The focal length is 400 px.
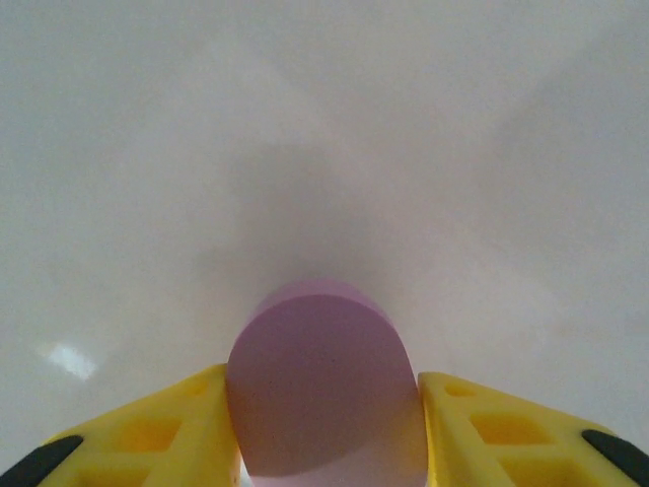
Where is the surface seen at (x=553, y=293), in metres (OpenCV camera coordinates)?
(0.075, 0.017, 0.131)

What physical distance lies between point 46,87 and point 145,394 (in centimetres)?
9.1

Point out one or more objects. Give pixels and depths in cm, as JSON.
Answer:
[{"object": "pink case", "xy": [319, 375], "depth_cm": 8.0}]

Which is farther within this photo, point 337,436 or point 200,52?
point 200,52

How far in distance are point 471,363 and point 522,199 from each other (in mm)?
56

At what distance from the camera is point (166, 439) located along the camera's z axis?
6.8 cm

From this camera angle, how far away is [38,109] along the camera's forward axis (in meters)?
0.105

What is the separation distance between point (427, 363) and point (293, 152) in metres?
0.079

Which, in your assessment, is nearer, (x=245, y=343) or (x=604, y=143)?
(x=245, y=343)

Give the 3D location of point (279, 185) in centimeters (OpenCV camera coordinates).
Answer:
(-1.3, -1.7, 11.5)

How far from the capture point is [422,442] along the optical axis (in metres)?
0.081

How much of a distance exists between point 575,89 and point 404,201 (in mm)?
63

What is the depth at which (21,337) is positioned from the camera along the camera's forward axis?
0.114 metres

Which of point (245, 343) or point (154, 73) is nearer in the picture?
point (245, 343)

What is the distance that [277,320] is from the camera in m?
0.080

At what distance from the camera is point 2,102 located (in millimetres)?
104

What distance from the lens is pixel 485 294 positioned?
0.420ft

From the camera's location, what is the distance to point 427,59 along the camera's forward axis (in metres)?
0.114
